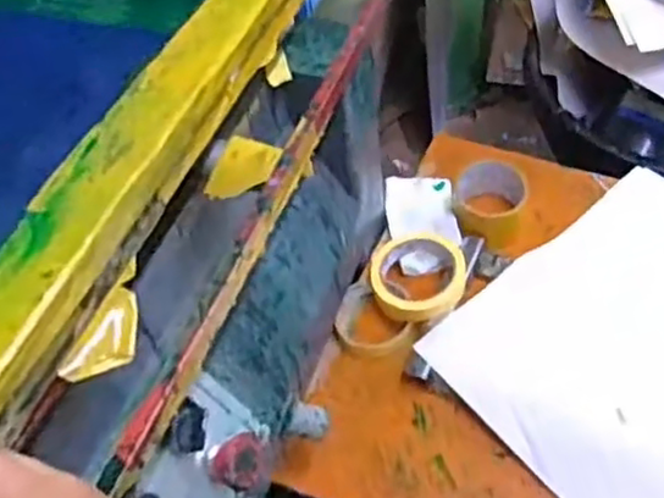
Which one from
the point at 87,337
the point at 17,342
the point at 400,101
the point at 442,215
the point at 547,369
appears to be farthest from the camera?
the point at 400,101

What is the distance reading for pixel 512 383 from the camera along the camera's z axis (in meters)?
0.772

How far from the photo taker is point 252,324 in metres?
0.694

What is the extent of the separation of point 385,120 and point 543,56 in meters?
0.663

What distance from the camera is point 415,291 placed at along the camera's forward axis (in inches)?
34.78

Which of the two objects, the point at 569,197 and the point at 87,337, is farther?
the point at 569,197

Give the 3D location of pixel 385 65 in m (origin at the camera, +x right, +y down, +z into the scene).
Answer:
(0.126, -0.434, 1.820)

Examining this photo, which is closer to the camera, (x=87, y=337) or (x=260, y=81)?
(x=87, y=337)

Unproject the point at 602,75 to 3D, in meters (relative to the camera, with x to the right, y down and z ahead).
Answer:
(0.414, -0.263, 1.134)

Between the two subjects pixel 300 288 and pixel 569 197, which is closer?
pixel 300 288

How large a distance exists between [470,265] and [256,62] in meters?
0.390

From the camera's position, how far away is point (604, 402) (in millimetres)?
743

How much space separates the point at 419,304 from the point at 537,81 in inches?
21.13

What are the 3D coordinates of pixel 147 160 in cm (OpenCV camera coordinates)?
(-10.1, -5.1, 45.8)

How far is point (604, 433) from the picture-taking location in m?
0.733

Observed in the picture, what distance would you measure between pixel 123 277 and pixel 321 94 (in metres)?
0.208

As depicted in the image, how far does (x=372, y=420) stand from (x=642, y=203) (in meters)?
0.410

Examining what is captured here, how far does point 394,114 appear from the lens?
184.5 centimetres

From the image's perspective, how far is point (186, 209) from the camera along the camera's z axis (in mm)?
618

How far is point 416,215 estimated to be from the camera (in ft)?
3.034

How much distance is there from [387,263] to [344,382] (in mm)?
130

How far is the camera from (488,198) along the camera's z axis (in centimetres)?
91.2

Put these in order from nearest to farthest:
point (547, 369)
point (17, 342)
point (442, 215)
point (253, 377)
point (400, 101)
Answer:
point (17, 342)
point (253, 377)
point (547, 369)
point (442, 215)
point (400, 101)
